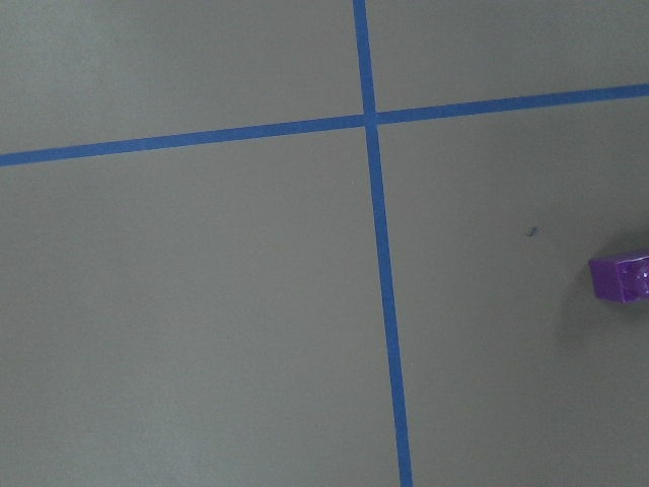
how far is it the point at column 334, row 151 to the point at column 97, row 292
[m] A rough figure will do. around 0.23m
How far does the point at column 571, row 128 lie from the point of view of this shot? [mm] around 377mm
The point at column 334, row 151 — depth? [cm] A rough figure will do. around 38cm
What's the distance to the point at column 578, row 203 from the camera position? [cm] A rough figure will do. around 38cm
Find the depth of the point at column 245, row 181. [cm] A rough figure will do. around 39cm
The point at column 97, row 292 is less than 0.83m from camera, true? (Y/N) Y
